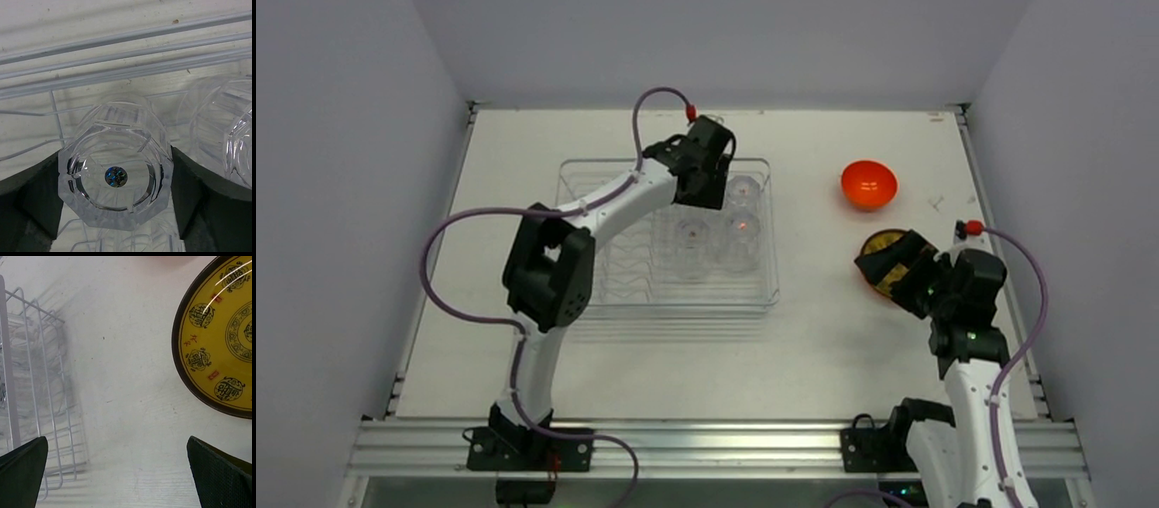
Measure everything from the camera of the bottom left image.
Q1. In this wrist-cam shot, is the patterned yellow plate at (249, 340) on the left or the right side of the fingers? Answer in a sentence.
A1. With respect to the fingers, the patterned yellow plate at (249, 340) is located on the right.

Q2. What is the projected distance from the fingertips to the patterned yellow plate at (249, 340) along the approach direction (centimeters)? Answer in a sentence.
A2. Only counting the approach direction, the patterned yellow plate at (249, 340) is forward of the fingertip plane by 8.5 centimeters.

